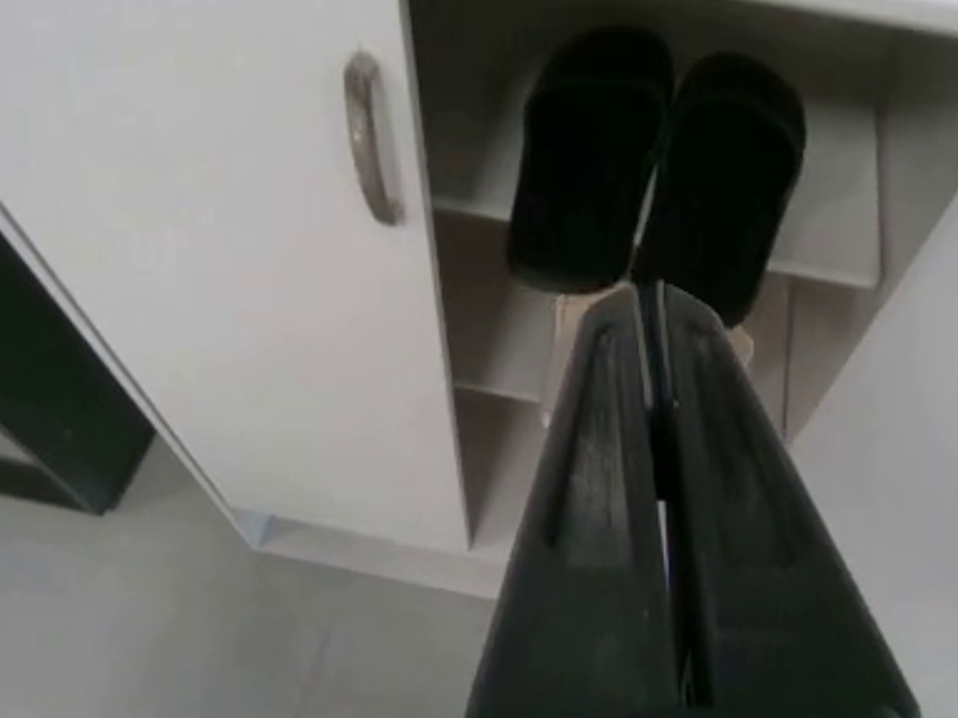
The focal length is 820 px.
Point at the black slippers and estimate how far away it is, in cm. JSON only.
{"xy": [654, 148], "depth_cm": 52.7}
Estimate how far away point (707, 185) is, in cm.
50.7
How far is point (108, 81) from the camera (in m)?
0.425
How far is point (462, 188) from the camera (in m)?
0.531
